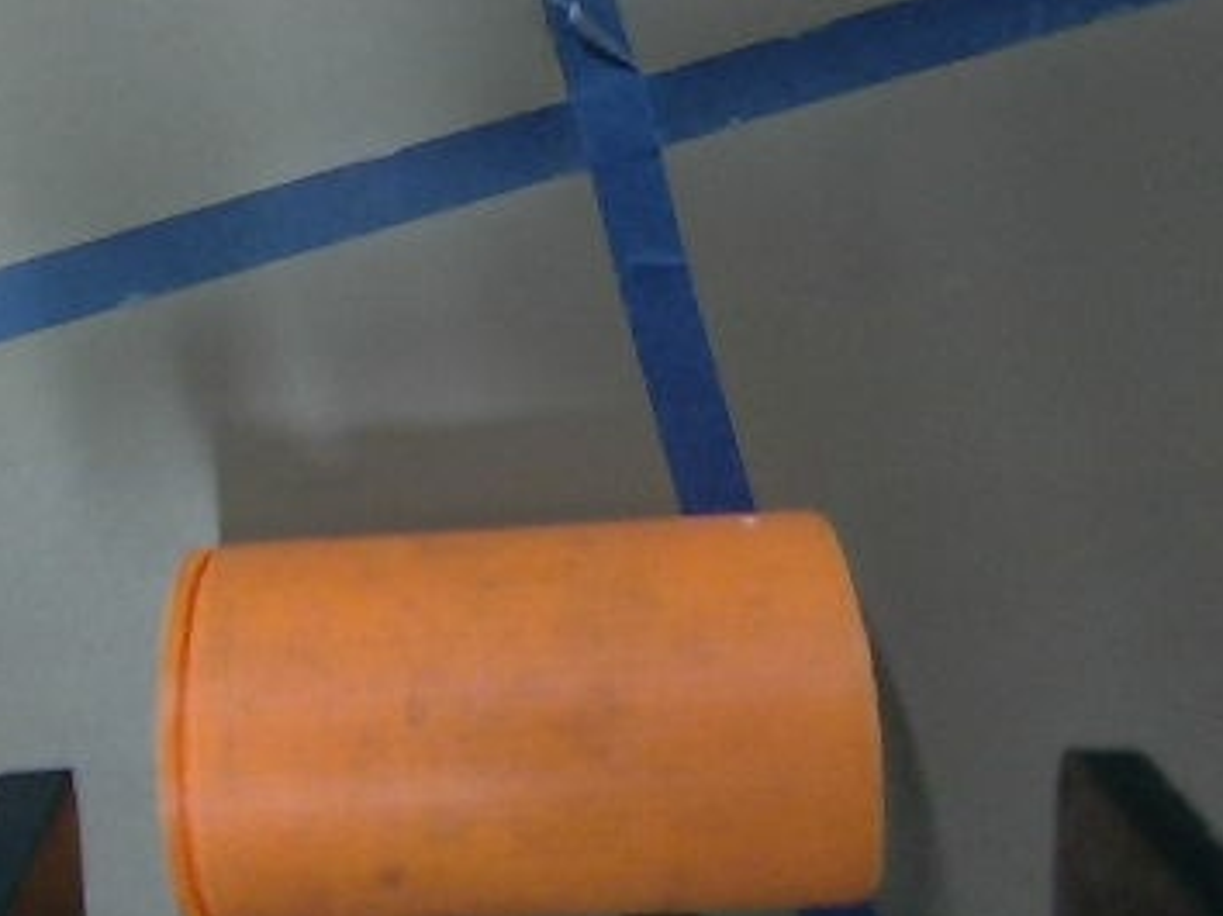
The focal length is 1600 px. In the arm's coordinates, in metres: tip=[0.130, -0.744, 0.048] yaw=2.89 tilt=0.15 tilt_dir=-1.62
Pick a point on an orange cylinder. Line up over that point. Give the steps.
Orange cylinder: at (523, 720)
Going straight down, the gripper lands at: (548, 740)
Gap right in the image ≈ -0.003 m
Gap up in the image ≈ 0.002 m
Image right, in the arm's axes = (cos(yaw), sin(yaw)) = (cos(2.89), sin(2.89)) = (-0.969, 0.249)
Image up, in the arm's axes = (-sin(yaw), cos(yaw)) = (-0.249, -0.969)
Move = gap right * image right + gap up * image up = -0.003 * (-0.969, 0.249) + 0.002 * (-0.249, -0.969) = (0.002, -0.003) m
New position = tip + move = (0.130, -0.744) + (0.002, -0.003) = (0.132, -0.747) m
Distance to move = sqrt(0.002^2 + (-0.003)^2) = 0.004 m
Lined up before the move (within 0.02 m)? 0.004 < 0.02, so yes
